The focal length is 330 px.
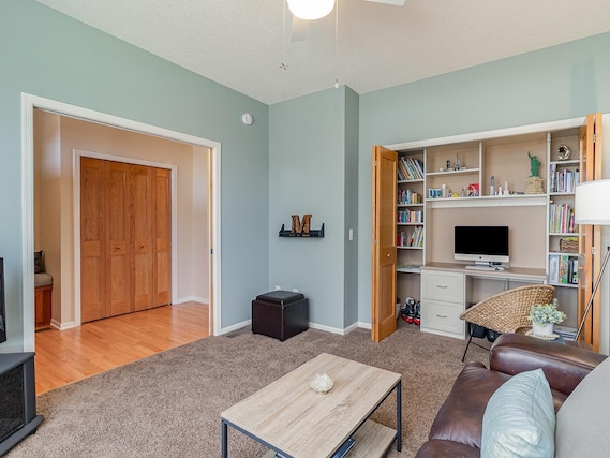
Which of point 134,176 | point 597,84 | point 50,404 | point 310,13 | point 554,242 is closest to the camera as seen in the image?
point 310,13

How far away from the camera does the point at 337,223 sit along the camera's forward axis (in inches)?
147

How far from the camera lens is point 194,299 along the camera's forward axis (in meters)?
5.30

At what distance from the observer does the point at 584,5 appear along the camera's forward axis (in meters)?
2.40

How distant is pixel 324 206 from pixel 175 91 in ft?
6.42

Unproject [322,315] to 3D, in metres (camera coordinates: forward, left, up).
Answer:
(3.88, -0.20, -1.03)

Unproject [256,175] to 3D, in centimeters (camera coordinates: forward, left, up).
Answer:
(414, 61, 68)

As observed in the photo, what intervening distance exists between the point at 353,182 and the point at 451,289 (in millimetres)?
1600

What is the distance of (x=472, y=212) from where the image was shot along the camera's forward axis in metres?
3.88

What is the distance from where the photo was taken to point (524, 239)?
3.61 metres

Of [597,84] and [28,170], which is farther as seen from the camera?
[597,84]

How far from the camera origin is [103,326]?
395 cm

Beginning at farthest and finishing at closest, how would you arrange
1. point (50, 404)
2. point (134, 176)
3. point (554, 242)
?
point (134, 176) → point (554, 242) → point (50, 404)

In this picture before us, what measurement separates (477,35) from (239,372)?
3.43 meters

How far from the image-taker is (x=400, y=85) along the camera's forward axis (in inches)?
147

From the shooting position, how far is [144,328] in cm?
390

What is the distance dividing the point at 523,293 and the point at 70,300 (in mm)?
4737

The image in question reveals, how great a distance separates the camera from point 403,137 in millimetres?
3754

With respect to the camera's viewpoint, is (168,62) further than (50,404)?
Yes

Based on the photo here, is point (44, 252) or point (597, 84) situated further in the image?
point (44, 252)

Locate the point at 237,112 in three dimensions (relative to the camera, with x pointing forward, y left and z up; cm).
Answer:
(386, 80, 138)

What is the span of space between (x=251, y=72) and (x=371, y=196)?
1.83 m

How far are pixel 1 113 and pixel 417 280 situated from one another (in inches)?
169
